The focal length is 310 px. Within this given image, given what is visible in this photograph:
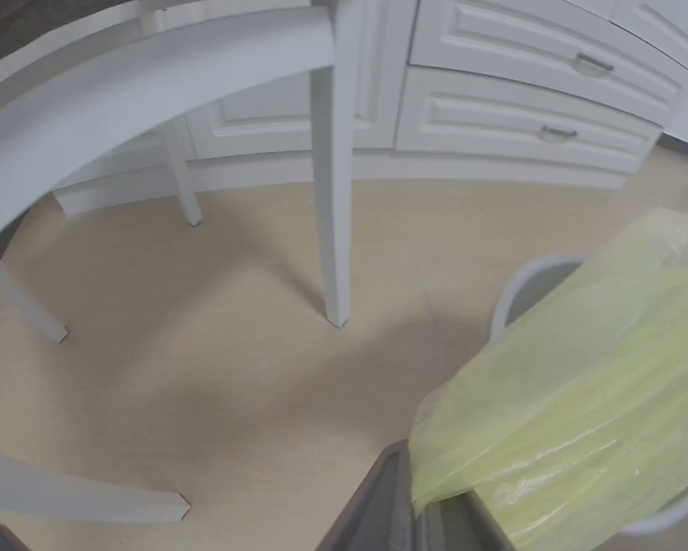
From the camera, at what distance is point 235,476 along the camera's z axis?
32.7 centimetres

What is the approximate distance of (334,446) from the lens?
1.141 feet

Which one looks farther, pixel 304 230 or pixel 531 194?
pixel 531 194

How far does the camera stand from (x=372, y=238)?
0.570 metres

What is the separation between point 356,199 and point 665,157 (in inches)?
71.22

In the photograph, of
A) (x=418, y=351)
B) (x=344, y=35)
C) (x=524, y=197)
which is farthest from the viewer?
(x=524, y=197)

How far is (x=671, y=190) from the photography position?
80.4cm

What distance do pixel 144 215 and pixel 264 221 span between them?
0.284 meters

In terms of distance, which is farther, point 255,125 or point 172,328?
point 255,125

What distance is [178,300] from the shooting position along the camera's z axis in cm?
48.9

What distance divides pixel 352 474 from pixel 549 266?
31.6 cm

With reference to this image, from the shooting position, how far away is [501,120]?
56.0 centimetres

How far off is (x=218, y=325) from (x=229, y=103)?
1.257 ft

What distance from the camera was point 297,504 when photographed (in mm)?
306

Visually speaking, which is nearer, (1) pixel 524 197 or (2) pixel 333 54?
(2) pixel 333 54

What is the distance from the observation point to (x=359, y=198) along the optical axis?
0.646 m

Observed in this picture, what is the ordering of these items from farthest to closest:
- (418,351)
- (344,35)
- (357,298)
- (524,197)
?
(524,197) > (357,298) > (418,351) > (344,35)

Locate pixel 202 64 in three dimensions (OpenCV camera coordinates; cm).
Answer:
(-6.8, -9.4, 12.2)

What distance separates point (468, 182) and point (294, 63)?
0.634m

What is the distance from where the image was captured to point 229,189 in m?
0.668

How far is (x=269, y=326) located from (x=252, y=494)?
0.229 metres

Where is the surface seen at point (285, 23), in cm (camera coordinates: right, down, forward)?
(-3.8, -13.6, 14.2)

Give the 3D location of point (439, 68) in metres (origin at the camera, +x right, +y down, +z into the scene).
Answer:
(0.156, -0.380, 0.479)
